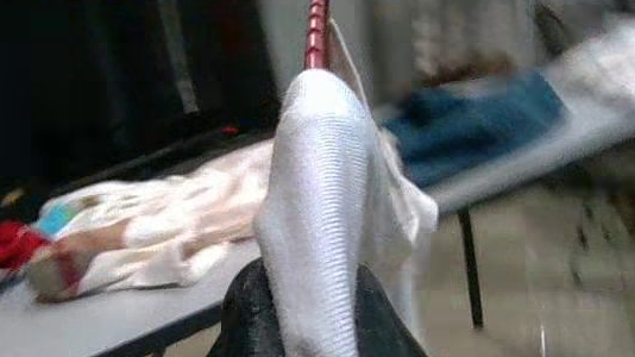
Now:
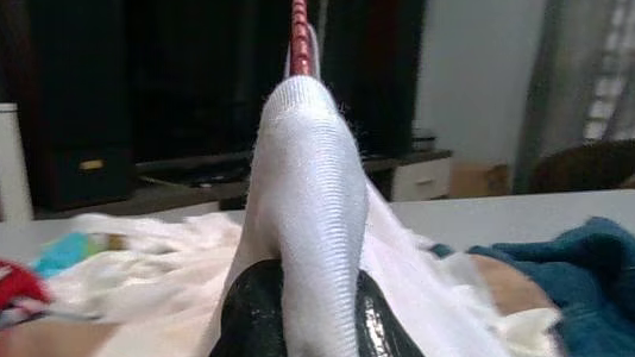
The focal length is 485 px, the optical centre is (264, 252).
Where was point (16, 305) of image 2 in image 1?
[40, 249]
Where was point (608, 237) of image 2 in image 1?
[416, 100]
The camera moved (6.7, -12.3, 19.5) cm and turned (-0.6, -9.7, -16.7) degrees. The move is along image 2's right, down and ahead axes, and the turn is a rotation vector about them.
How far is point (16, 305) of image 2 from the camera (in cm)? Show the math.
In image 1: (40, 249)
Lens distortion: small
Without the rotation = (40, 249) rotated by (0.6, 9.7, 16.7) degrees = (142, 195)
Parallax in x = 142 - 16 = 126 px
Pixels from centre = 142 - 264 = -122 px
Depth = (focal length * move right - pixels from centre * move ahead) / parallax = (485 * 6.7 - (-122) * 19.5) / 126 = (3249.5 - (-2379)) / 126 = 5628.5 / 126 = 44.7 cm
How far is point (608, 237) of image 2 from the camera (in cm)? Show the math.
In image 1: (416, 100)
Lens distortion: small
Without the rotation = (416, 100) rotated by (0.6, 9.7, 16.7) degrees = (554, 149)
Parallax in y = 149 - 237 = -88 px
Pixels from centre = 149 - 252 = -103 px
Depth = (focal length * move down - pixels from centre * move ahead) / parallax = (485 * (-12.3) - (-103) * 19.5) / (-88) = (-5965.5 - (-2008.5)) / (-88) = -3957 / (-88) = 45.0 cm
